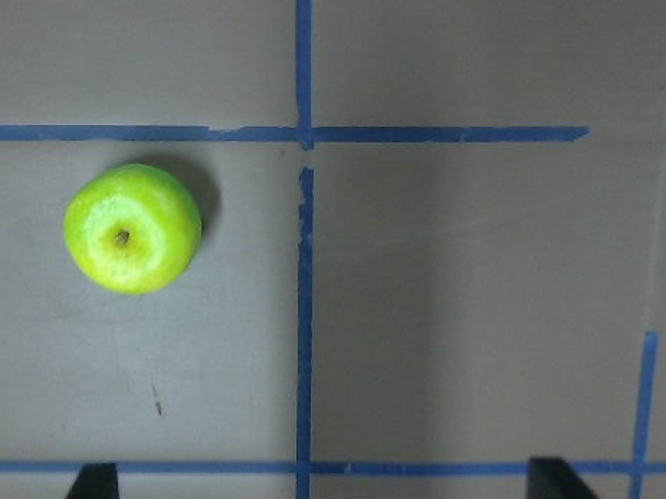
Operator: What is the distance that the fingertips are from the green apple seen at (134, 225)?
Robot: around 253 millimetres
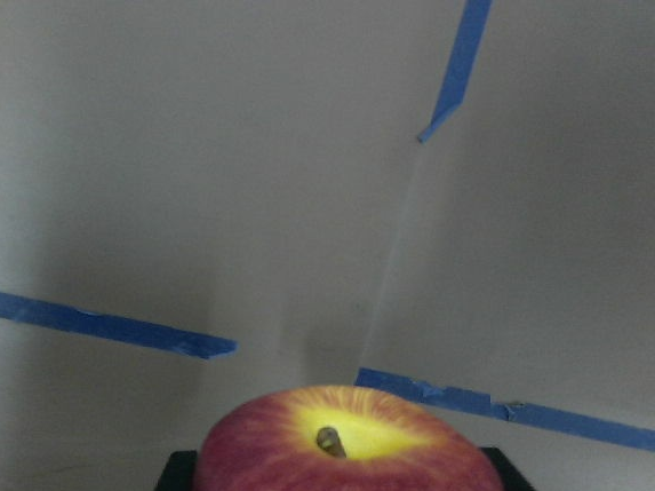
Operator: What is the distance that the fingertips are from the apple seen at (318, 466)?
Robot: around 35 millimetres
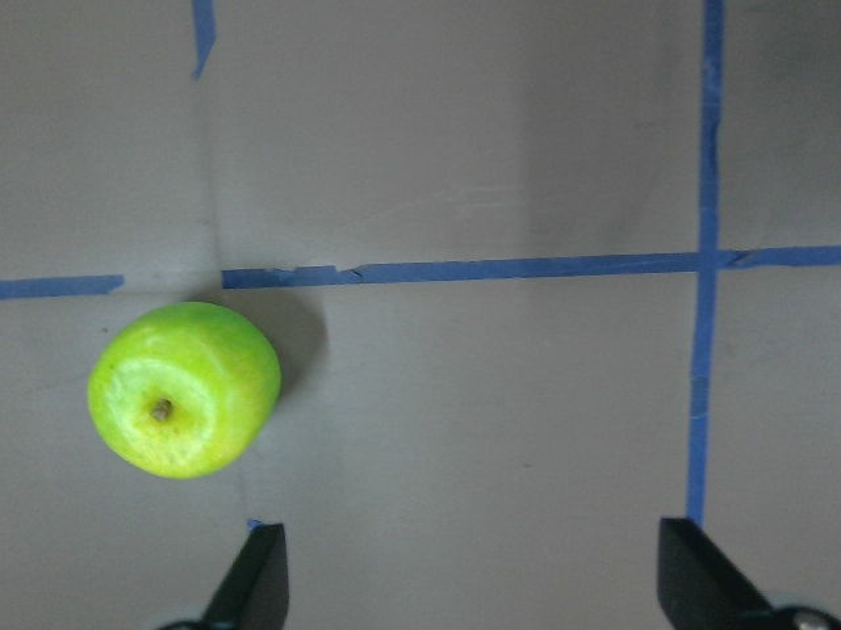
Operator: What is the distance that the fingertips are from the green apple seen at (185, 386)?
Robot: around 160 millimetres
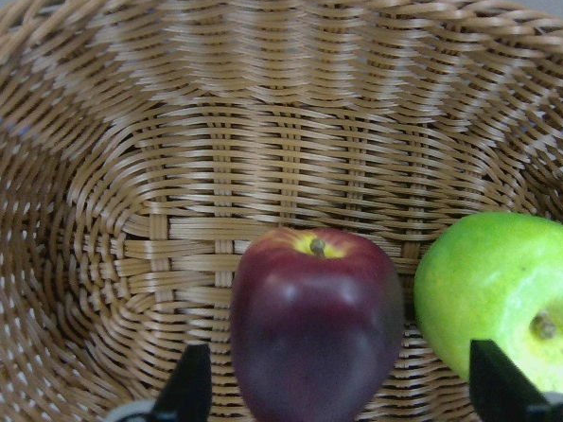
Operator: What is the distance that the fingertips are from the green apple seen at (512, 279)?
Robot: around 76 millimetres
